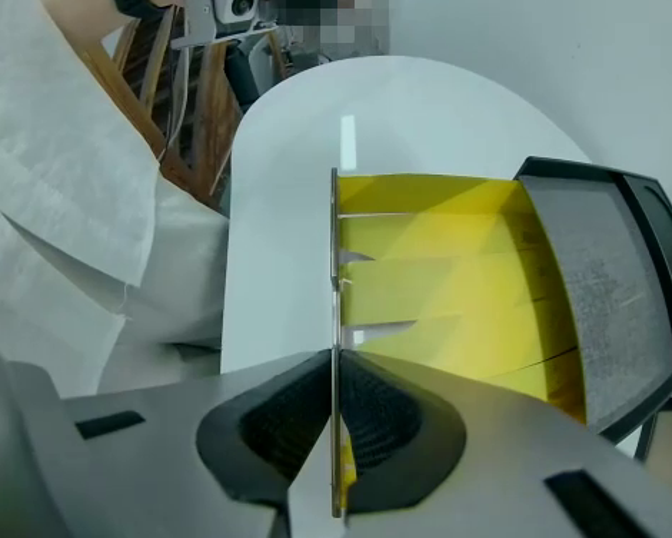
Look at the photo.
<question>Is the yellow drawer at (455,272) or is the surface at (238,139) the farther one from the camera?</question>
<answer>The surface at (238,139).</answer>
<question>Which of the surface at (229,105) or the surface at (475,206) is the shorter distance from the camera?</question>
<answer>The surface at (475,206).</answer>
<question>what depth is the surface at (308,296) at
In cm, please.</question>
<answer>Approx. 18.6 cm.</answer>
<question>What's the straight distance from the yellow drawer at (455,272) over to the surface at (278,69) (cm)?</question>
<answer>Approx. 224.6 cm.</answer>
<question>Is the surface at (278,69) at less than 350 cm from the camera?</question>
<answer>Yes.</answer>
